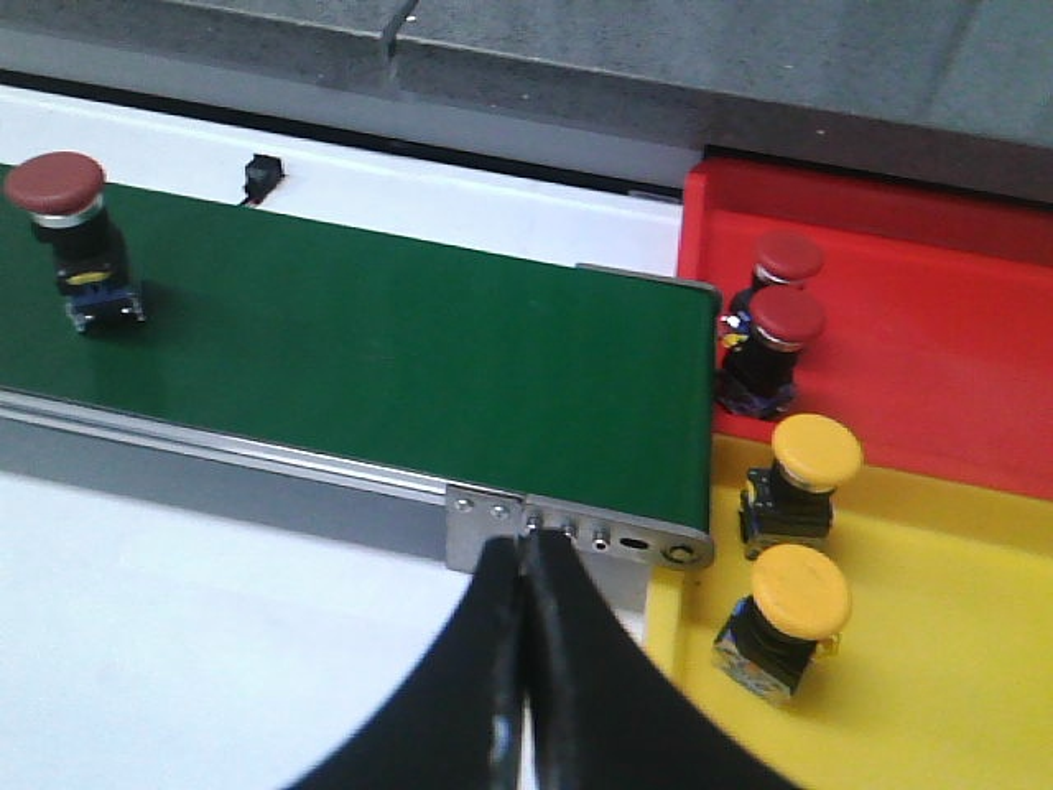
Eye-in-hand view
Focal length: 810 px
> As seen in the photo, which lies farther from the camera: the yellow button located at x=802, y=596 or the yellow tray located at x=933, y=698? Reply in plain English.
For the yellow button located at x=802, y=596 versus the yellow tray located at x=933, y=698, the deeper object is the yellow tray.
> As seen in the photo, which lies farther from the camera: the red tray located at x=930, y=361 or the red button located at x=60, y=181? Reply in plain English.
For the red tray located at x=930, y=361 versus the red button located at x=60, y=181, the deeper object is the red tray.
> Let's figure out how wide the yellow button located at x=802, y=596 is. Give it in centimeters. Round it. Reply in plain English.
The yellow button located at x=802, y=596 is approximately 4 centimeters in width.
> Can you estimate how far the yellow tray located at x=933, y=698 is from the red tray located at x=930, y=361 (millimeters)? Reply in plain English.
The direct distance between the red tray located at x=930, y=361 and the yellow tray located at x=933, y=698 works out to 217 millimeters.
